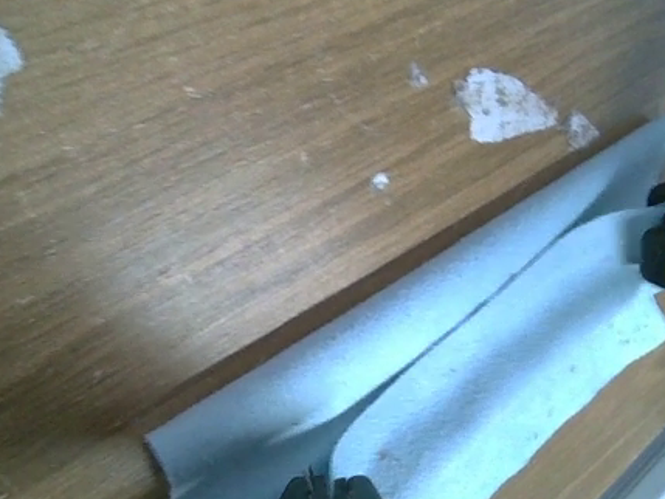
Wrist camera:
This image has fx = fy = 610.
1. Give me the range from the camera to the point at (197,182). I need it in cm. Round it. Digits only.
8
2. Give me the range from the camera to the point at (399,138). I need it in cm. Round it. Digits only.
10
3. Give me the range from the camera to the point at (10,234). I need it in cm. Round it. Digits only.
7
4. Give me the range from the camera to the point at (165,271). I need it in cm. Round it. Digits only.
8
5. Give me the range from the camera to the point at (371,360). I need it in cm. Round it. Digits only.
10
